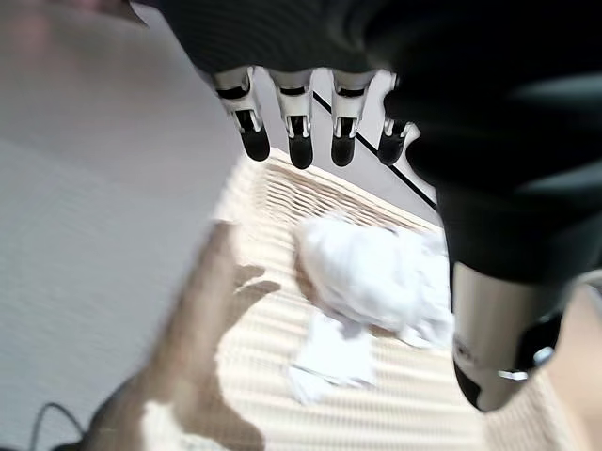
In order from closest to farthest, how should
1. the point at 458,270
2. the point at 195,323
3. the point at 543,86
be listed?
the point at 543,86 < the point at 458,270 < the point at 195,323

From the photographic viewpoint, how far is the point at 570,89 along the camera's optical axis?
4.0 cm

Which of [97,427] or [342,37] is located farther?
[97,427]

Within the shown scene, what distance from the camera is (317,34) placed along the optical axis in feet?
0.197

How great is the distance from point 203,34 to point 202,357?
5.11 inches

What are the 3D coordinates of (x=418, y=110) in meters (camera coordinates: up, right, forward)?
(0.023, 0.019, 0.051)

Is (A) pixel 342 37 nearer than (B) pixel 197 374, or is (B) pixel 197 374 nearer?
(A) pixel 342 37

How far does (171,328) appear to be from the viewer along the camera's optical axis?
0.408ft

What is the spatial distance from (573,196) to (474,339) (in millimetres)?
38

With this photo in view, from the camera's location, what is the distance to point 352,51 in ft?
0.204

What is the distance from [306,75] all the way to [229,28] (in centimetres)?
4.2

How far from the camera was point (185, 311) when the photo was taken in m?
0.129

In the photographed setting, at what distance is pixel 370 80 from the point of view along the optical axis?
99 mm

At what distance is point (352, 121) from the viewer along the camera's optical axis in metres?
0.139

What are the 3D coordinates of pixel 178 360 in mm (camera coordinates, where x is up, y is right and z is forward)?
(-48, -52, 120)

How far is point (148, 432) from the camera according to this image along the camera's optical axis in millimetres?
104

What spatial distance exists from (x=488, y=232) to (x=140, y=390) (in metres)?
0.124

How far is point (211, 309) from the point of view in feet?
0.474

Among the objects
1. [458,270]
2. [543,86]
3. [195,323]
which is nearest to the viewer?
[543,86]

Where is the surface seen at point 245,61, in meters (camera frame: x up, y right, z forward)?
(0.044, -0.015, 0.072)

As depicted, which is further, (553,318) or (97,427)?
(97,427)

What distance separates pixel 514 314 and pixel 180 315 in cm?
11.9

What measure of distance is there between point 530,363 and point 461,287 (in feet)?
0.078
